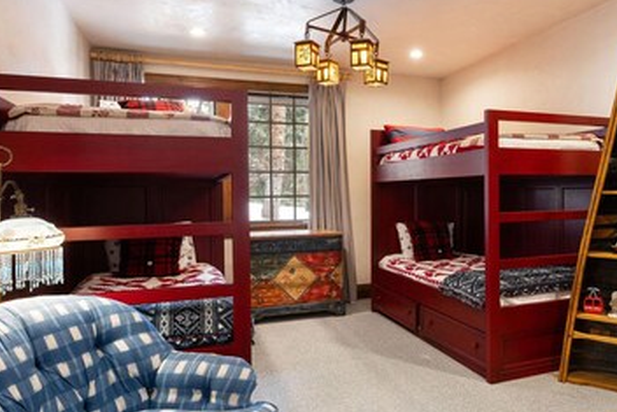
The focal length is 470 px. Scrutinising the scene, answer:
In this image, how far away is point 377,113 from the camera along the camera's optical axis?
16.8 ft

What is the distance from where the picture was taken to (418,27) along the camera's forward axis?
3.69 meters

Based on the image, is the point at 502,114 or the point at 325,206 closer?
the point at 502,114

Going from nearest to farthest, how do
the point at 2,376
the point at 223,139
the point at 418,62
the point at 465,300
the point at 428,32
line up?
the point at 2,376
the point at 223,139
the point at 465,300
the point at 428,32
the point at 418,62

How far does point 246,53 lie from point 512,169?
9.28ft

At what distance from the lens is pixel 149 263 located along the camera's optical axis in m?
3.44

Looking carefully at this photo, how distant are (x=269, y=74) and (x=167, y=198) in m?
1.68

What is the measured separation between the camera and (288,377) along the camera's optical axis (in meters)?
3.04

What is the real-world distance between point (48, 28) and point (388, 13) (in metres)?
2.22

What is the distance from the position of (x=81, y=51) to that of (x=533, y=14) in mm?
3617

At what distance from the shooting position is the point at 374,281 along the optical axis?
4.54m

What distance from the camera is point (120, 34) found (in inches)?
163

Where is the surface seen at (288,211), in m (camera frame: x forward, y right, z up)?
(5.18, -0.17, -0.05)

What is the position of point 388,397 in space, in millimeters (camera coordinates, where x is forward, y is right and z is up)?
(2658, 470, -1076)

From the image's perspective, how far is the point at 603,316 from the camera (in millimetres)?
2543

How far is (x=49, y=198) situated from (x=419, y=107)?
365 centimetres

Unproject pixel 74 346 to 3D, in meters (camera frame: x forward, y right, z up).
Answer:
(1.75, -0.76, -0.47)

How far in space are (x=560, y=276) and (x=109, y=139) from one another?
9.00ft

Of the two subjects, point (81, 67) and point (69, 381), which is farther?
point (81, 67)

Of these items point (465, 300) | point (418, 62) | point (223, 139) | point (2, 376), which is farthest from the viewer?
point (418, 62)

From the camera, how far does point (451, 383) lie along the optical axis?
2.77 metres

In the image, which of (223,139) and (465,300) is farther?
(465,300)

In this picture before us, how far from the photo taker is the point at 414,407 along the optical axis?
8.22 feet
